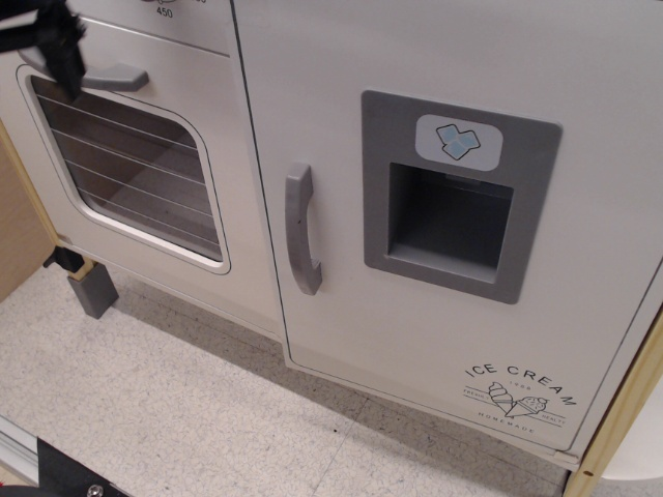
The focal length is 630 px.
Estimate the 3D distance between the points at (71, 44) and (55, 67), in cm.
1.7
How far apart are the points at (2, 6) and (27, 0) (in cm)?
1.3
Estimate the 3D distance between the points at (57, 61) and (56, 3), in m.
0.03
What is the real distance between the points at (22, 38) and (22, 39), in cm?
0.1
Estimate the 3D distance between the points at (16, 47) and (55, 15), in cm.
3.2
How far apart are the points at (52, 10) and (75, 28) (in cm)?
1.4
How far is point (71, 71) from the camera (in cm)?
35.8
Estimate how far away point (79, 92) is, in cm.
37.3
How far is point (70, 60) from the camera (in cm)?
35.2
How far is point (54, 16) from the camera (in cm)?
33.8
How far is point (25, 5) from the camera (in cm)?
32.8
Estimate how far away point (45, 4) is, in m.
0.33
